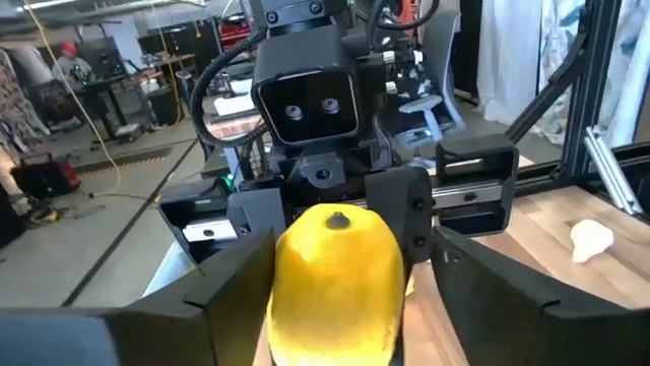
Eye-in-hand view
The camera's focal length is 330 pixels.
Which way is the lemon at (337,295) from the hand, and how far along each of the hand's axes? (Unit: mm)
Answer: 7 millimeters left, 6 millimeters down, 19 millimeters back
